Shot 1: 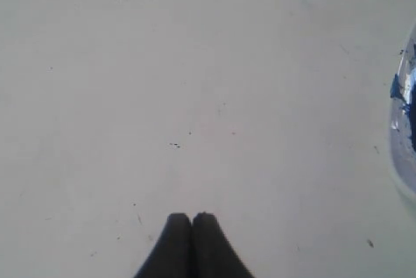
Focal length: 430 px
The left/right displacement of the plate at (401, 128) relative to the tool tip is 149 millimeters to the right.
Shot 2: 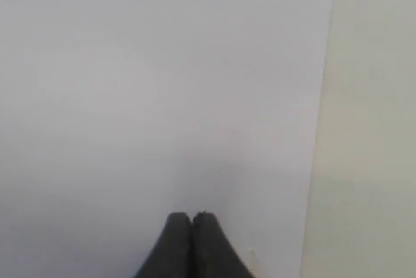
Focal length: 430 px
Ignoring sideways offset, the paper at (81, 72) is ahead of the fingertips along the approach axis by 46 millimeters.
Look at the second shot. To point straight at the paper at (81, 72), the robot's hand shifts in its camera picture up.
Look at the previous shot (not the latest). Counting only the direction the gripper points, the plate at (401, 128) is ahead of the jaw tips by 184 millimeters.
